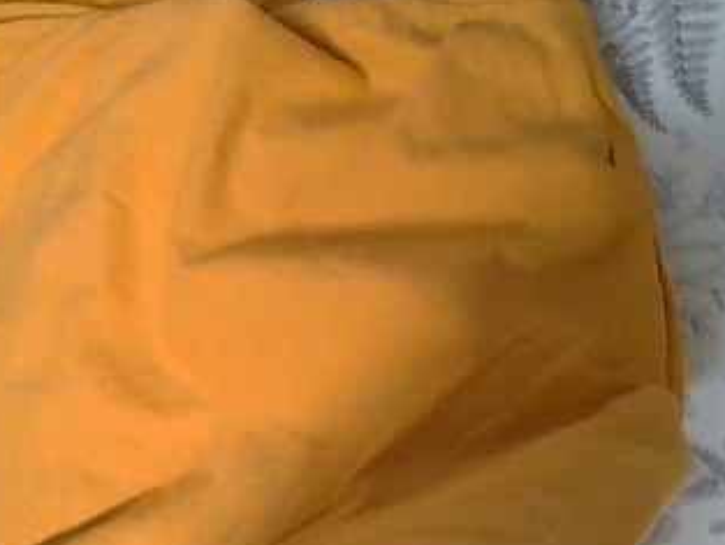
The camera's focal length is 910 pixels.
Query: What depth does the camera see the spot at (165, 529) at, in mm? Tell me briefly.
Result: The spot at (165, 529) sits 315 mm from the camera.
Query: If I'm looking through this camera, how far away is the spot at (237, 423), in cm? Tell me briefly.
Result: The spot at (237, 423) lies at roughly 31.1 cm from the camera.
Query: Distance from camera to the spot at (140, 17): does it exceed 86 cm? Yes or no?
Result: no
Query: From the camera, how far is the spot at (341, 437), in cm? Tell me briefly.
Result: The camera sees the spot at (341, 437) at a depth of 28.4 cm.
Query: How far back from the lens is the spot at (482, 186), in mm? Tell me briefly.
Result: The distance between the lens and the spot at (482, 186) is 278 mm.
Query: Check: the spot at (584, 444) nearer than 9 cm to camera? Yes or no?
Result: no
